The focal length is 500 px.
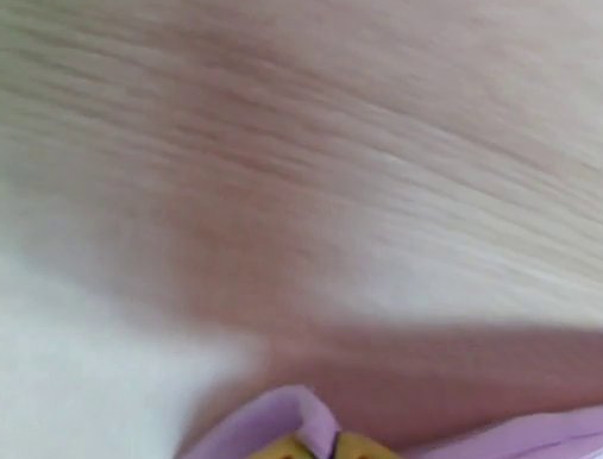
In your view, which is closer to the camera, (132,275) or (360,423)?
(132,275)

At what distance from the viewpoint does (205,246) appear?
100mm

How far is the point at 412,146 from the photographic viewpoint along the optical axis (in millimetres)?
100

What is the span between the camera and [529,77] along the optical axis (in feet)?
0.323

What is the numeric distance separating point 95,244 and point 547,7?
111mm

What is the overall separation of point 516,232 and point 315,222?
0.048 metres

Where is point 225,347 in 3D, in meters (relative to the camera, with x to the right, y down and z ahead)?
(-0.017, 0.026, 0.108)

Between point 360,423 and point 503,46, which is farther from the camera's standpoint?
point 360,423

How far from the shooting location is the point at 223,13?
0.086 meters

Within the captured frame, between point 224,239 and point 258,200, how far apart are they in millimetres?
11

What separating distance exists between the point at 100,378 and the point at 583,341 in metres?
0.131

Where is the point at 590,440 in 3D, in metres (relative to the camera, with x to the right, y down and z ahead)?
(0.097, 0.073, 0.136)

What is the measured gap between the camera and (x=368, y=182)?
0.331 feet

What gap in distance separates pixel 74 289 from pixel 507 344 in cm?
10.6

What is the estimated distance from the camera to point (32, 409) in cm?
10.7

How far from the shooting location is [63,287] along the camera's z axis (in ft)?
0.322

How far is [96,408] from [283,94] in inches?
3.36

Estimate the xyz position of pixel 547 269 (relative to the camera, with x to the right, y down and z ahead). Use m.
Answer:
(0.062, 0.011, 0.115)

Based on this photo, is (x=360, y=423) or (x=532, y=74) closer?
(x=532, y=74)

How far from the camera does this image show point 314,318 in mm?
109

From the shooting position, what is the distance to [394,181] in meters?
0.102
